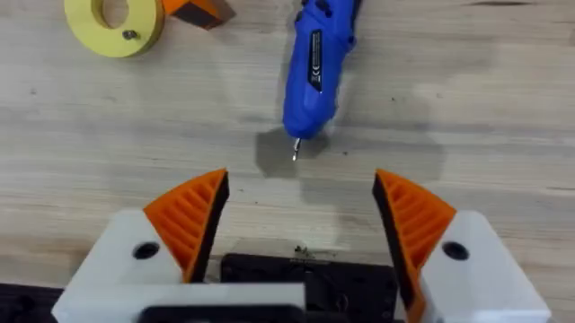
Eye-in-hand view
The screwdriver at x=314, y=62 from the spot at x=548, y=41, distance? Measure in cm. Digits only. 22.5
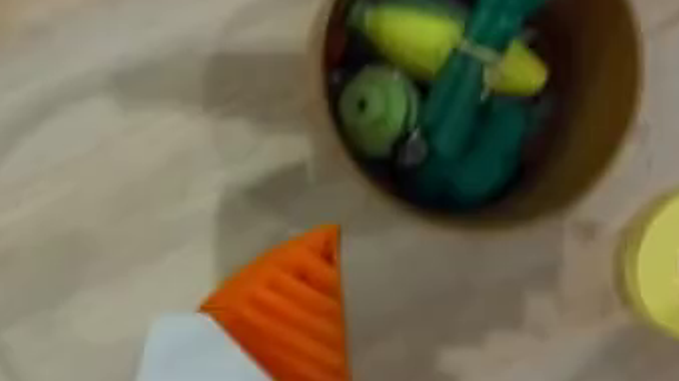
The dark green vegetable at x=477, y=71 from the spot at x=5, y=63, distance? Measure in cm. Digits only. 25.1
